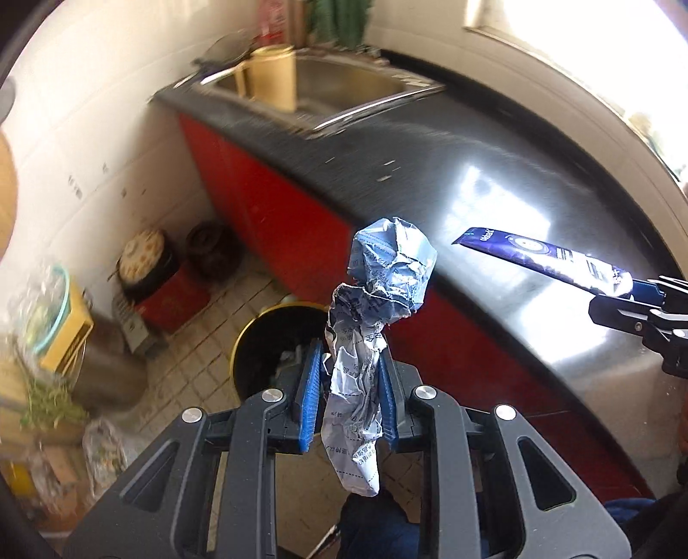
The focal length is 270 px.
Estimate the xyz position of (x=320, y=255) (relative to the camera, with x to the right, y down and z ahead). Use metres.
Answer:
(-0.044, -0.044, 0.491)

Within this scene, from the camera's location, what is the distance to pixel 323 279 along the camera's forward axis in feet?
1.888

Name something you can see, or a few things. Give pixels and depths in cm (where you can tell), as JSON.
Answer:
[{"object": "dark shiny counter", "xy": [495, 194], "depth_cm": 28.0}, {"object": "tube", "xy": [538, 258]}, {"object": "red box", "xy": [172, 297], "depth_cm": 81.4}, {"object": "tan jug", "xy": [275, 78], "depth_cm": 46.5}, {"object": "steel sink", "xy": [336, 82], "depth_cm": 57.0}, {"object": "crumpled blue-grey wrapper", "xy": [383, 280], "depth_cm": 10.2}]

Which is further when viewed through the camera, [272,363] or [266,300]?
[266,300]

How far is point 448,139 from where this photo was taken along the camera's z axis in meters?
0.334

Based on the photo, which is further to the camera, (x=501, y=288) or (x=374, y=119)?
(x=374, y=119)

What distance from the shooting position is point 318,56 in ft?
1.823

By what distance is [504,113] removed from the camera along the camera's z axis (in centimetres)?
44.0

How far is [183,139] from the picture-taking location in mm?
715

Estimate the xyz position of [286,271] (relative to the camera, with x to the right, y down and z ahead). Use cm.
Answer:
(-17.3, -2.3, 77.7)

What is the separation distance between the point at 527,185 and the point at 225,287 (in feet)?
3.626

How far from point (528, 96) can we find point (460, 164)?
0.374m

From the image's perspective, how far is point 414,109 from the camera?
1.253 feet

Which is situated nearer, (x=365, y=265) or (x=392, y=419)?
(x=392, y=419)

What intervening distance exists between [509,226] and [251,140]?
349mm

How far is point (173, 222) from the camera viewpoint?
0.905 meters

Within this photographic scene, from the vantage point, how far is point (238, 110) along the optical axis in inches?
14.45

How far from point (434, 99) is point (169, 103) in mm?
636
